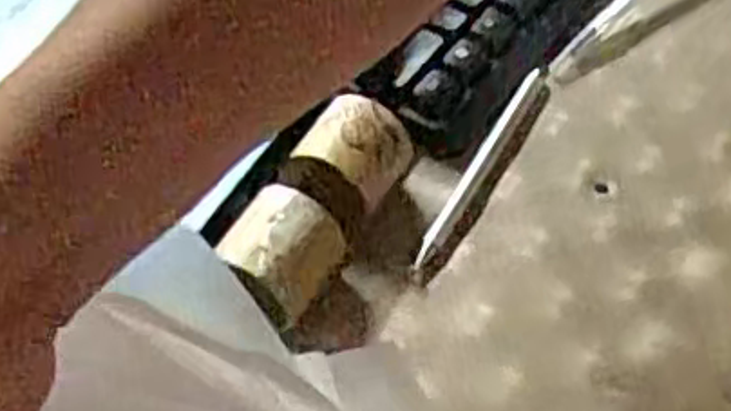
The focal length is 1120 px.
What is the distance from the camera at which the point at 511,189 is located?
50.4cm

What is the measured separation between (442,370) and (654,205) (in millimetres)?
127

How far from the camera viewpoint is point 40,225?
283 mm

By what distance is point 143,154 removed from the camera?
0.30 m

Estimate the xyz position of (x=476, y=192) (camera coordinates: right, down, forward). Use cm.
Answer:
(5.0, -0.6, 50.1)

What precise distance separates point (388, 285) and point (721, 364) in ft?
0.45

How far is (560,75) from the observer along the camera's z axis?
54.5 cm

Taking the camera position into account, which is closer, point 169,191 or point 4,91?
point 4,91

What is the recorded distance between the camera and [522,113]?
0.53m

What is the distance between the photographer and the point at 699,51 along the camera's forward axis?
544mm

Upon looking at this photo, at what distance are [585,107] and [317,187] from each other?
147 mm

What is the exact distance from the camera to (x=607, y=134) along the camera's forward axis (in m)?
0.52

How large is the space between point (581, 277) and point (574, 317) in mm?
21

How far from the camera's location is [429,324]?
0.45m

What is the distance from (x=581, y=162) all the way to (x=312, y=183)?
0.13 metres

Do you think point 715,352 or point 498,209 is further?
point 498,209

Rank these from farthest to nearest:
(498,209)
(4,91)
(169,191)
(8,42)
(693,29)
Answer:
1. (693,29)
2. (498,209)
3. (8,42)
4. (169,191)
5. (4,91)

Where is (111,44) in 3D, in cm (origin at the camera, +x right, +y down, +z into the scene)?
(-6.6, -4.2, 29.3)

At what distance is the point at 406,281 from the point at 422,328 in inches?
1.06

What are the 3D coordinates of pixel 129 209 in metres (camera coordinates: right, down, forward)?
(-0.064, 0.001, 0.303)

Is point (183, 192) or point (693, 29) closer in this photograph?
point (183, 192)

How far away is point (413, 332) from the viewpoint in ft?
1.48

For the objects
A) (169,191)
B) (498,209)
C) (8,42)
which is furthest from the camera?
(498,209)
